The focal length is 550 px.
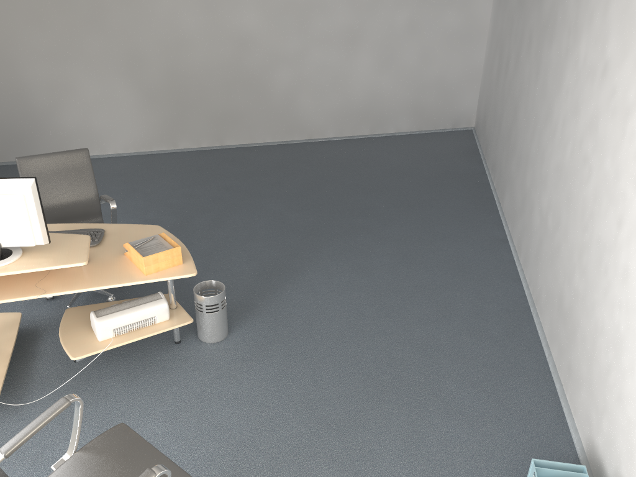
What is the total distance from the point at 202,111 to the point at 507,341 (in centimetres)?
505

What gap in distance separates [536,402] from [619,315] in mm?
892

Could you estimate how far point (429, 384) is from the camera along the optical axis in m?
3.38

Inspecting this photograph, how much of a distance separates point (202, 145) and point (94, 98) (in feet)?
4.74

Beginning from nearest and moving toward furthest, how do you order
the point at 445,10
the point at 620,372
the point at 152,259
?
the point at 620,372, the point at 152,259, the point at 445,10

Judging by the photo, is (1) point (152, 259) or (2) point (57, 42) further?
(2) point (57, 42)

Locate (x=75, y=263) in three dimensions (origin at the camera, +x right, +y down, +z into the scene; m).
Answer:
(-1.26, 0.13, 2.86)

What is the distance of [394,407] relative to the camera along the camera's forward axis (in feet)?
10.5

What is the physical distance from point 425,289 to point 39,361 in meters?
2.79

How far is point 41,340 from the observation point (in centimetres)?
371

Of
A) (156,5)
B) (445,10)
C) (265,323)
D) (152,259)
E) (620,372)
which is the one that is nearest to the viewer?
(620,372)

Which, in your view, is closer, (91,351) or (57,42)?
(91,351)

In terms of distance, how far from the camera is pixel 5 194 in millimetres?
2767

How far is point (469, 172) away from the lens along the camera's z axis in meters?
6.83

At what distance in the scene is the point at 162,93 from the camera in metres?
6.99

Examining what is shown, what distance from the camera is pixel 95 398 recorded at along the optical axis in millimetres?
3230

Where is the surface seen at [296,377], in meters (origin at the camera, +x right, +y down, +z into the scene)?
(-0.13, 0.87, 3.42)

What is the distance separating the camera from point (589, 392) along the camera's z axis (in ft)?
9.59

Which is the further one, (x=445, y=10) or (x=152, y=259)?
(x=445, y=10)

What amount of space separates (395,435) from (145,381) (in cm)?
153

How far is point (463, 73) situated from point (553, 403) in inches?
237

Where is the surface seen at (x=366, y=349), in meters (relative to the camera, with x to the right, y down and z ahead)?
(0.33, 0.74, 3.68)

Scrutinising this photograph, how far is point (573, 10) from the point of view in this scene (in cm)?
382
